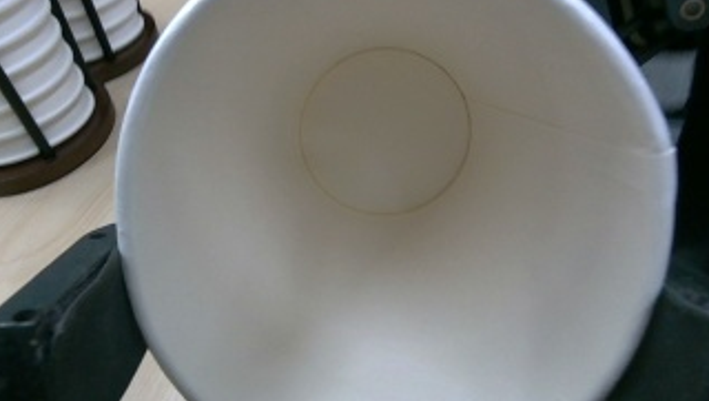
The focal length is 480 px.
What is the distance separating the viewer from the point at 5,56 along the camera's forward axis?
0.214 meters

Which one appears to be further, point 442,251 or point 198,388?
point 442,251

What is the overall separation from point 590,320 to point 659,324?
0.035 ft

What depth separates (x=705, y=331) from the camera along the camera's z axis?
6.9 centimetres

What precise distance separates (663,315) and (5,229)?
0.277 metres

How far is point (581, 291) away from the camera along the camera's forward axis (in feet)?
0.289

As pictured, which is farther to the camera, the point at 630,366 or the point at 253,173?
the point at 253,173

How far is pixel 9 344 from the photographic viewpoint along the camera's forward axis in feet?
0.194

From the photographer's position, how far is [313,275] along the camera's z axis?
0.124 m

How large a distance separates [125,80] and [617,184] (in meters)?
0.324

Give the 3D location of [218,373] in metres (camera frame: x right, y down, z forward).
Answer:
(-0.026, 0.032, 0.088)

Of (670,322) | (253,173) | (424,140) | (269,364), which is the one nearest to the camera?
(670,322)

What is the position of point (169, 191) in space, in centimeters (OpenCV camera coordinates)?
(-3.4, -0.2, 8.7)

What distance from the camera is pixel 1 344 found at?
0.194ft

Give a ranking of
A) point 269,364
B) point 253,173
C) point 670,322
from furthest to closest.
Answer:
point 253,173 → point 269,364 → point 670,322

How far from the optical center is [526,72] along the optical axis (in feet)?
0.294

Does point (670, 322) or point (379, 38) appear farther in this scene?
point (379, 38)

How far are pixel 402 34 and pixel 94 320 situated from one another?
0.275ft

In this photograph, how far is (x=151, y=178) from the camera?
8.2 centimetres

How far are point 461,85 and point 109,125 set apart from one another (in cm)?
23.3

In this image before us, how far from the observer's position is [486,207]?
122 mm

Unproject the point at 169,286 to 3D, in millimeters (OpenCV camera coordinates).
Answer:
(-35, 16, 87)

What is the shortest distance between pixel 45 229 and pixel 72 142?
0.180ft
